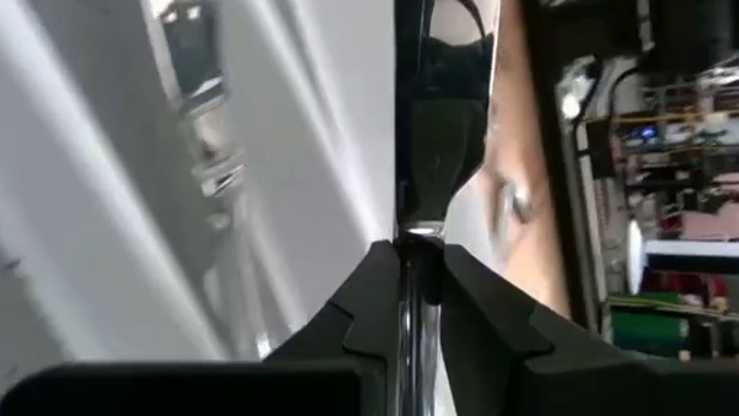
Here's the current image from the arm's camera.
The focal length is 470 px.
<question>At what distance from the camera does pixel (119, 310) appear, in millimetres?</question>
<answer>111</answer>
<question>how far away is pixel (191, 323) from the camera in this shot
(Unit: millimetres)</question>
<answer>128</answer>
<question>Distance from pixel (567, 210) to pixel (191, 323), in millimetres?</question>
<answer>449</answer>
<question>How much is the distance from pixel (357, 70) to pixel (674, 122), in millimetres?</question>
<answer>4894</answer>
